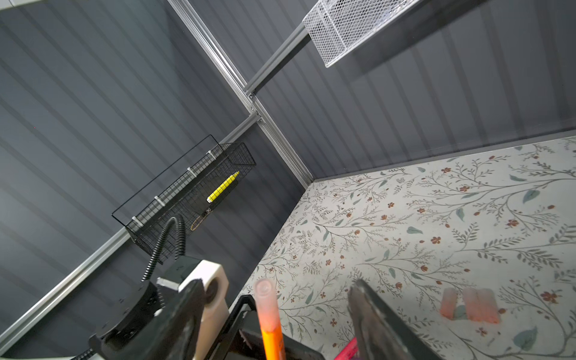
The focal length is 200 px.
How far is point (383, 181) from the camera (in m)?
0.601
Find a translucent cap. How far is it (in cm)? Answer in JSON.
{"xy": [265, 289], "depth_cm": 13.7}
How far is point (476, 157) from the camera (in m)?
0.458
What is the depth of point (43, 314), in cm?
44.7
